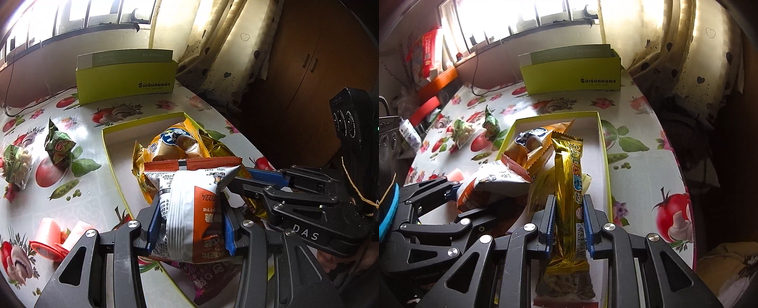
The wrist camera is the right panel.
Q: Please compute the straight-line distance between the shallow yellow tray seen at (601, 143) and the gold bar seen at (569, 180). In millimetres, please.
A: 93 millimetres
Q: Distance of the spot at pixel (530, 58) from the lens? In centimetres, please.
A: 31 centimetres
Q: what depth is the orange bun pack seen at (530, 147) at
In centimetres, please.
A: 15 centimetres
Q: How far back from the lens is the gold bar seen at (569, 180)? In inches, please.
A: 5 inches
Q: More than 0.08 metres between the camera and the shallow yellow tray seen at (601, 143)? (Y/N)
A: Y
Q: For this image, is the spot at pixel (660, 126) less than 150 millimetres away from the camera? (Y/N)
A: N
